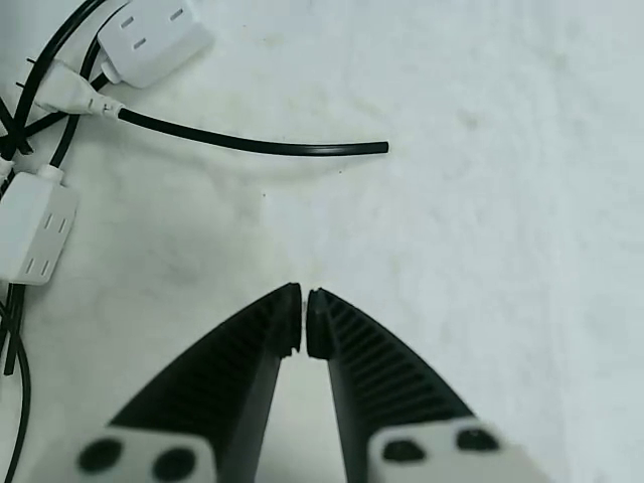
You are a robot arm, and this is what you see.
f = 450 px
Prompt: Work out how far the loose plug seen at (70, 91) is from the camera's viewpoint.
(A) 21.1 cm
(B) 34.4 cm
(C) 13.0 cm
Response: (A)

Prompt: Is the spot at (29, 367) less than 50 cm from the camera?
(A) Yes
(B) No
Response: (A)

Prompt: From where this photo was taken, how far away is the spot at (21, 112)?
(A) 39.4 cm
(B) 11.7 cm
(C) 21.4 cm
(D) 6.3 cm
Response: (C)

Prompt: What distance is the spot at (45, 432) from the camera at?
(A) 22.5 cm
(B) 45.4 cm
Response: (A)

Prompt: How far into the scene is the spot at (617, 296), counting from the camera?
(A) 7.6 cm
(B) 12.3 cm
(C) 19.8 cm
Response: (C)

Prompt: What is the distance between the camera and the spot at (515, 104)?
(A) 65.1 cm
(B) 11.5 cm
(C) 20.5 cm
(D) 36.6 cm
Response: (C)

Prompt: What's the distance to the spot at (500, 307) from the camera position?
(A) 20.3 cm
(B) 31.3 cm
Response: (A)

